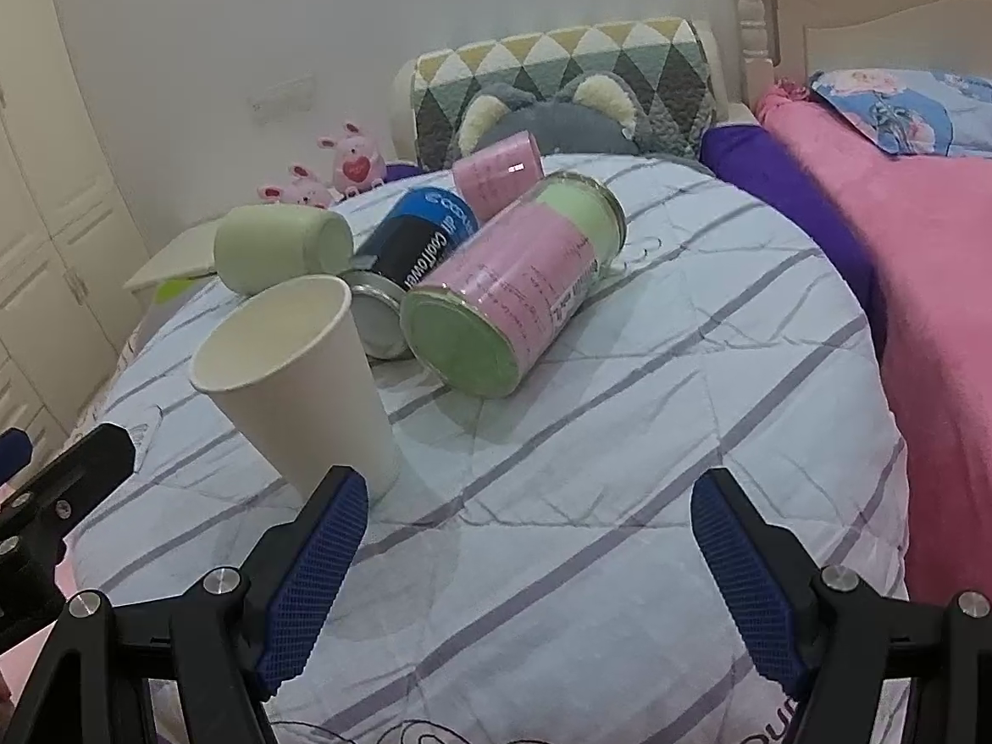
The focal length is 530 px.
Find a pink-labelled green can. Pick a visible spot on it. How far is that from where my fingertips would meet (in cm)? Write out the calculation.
Where the fingertips would meet: at (530, 485), depth ≈ 12.9 cm
Pink-labelled green can: at (491, 308), depth ≈ 22.2 cm
Ahead = object depth − fingertip depth = 22.2 − 12.9 = 9.3 cm
Right of the fingertips ≈ -1.6 cm
Down from the fingertips ≈ -5.0 cm
Total distance = √(ahead² + right² + down²) = √(9.3² + (-1.6)² + (-5.0)²) = 10.7 cm
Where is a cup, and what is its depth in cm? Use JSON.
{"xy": [265, 244], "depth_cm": 36.2}
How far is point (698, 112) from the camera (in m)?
0.966
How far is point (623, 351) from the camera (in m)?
0.259
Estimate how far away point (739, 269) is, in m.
0.295
